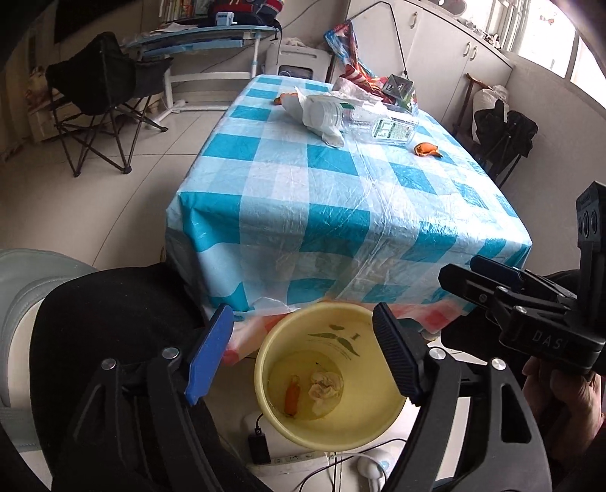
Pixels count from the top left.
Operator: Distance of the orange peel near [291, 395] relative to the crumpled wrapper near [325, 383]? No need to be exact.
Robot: Approx. 8 cm
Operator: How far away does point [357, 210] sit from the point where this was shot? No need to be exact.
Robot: Approx. 20 cm
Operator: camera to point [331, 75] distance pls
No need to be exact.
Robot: Approx. 108 cm
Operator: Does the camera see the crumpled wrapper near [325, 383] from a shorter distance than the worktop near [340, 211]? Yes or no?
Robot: No
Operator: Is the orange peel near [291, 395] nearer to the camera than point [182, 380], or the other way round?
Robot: Point [182, 380]
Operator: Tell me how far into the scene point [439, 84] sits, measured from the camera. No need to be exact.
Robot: Approx. 100 cm
